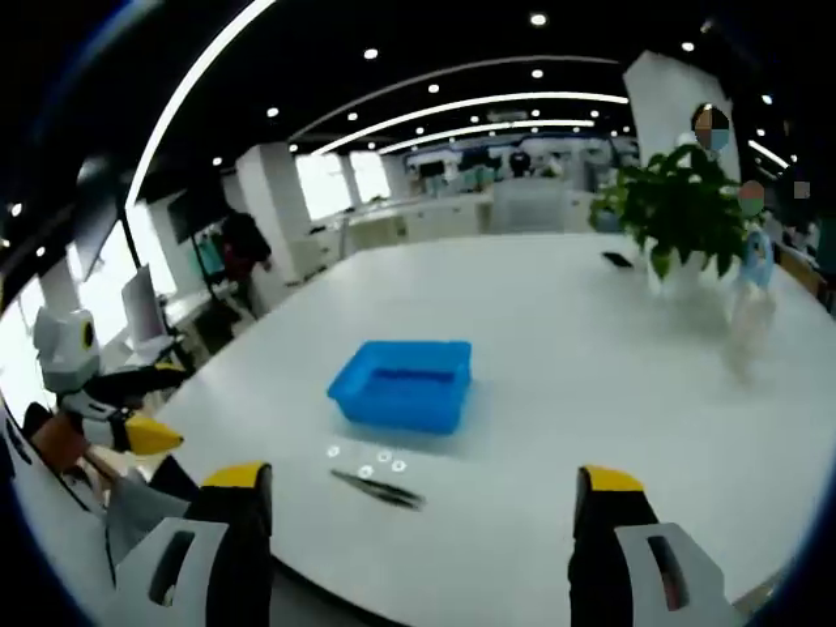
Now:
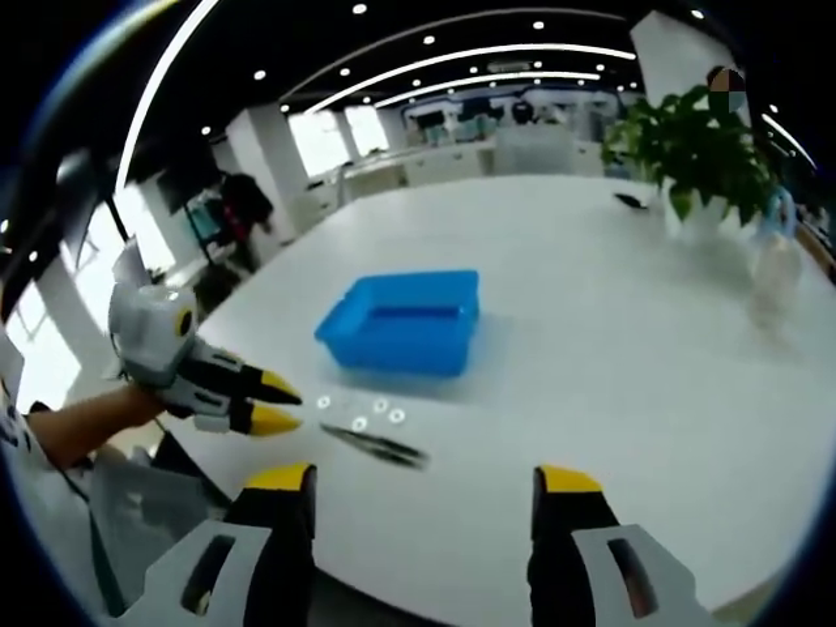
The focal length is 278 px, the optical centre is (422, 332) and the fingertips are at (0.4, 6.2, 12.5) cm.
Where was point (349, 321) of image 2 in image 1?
[356, 381]
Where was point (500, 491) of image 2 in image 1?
[491, 529]
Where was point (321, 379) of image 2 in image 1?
[331, 431]
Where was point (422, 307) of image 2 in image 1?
[421, 371]
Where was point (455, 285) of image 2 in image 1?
[450, 354]
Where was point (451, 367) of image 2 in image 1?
[445, 427]
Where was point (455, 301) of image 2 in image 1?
[450, 367]
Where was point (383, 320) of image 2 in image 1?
[386, 381]
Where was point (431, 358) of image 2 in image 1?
[428, 419]
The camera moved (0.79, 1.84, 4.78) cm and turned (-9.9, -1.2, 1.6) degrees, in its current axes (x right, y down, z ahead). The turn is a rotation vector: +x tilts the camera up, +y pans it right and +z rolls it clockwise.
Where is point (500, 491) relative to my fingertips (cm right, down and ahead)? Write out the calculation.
Match in image 1: (491, 529)
Lens distortion: too large to triangulate
Depth by eye ≈ 18.1 cm
Right of the camera ≈ 6.0 cm
Down from the camera ≈ 12.2 cm
From the fingertips = (right, down, depth) − fingertips = (6.0, 12.2, 18.1) − (0.4, 6.2, 12.5) = (5.6, 6.0, 5.6) cm
Between the fingers? no
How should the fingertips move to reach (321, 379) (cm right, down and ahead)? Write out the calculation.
Match in image 1: (331, 431)
Lens distortion: too large to triangulate
Depth by eye ≈ 32.3 cm
Right of the camera ≈ -12.3 cm
Down from the camera ≈ 5.8 cm
From the fingertips = (right, down, depth) − fingertips = (-12.3, 5.8, 32.3) − (0.4, 6.2, 12.5) = (-12.7, -0.4, 19.8) cm
Between the fingers? no
